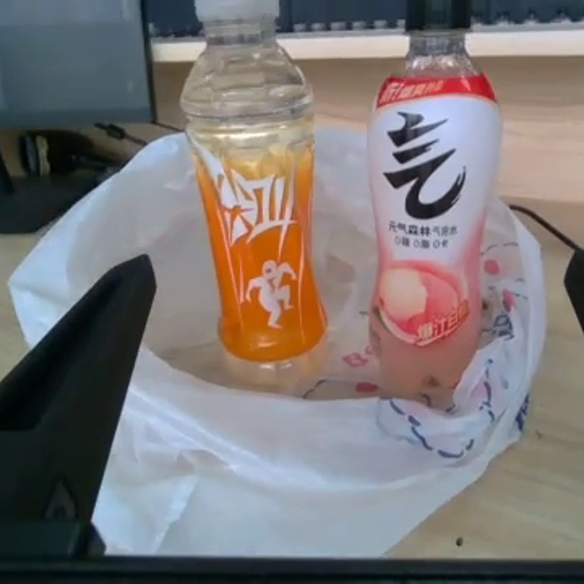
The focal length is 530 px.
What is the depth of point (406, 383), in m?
0.306
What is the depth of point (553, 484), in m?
0.257
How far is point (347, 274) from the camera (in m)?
0.438
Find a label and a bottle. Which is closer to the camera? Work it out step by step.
Label: pixel (257, 185), depth ~ 27.0 cm
Bottle: pixel (433, 128), depth ~ 23.6 cm
Depths: 23.6 < 27.0
Closer: bottle
